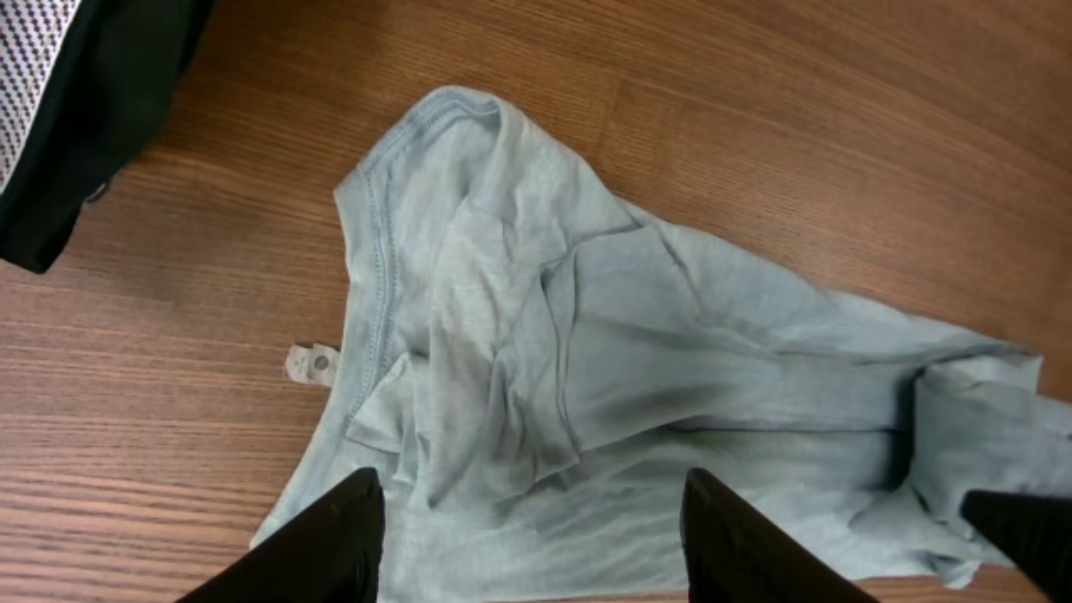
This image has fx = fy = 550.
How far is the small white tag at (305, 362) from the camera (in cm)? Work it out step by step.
Actual size: about 2.2 cm
Edge pixels: (285, 360), (337, 367)
Size in the image = sqrt((337 - 285)^2 + (367 - 360)^2) = 52 px
Depth = focal length * actual size / size in the image = 550 * 2.2 / 52 = 23.3 cm
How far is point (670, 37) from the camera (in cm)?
26.3
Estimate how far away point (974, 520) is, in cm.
26.7
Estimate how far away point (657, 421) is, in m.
0.29
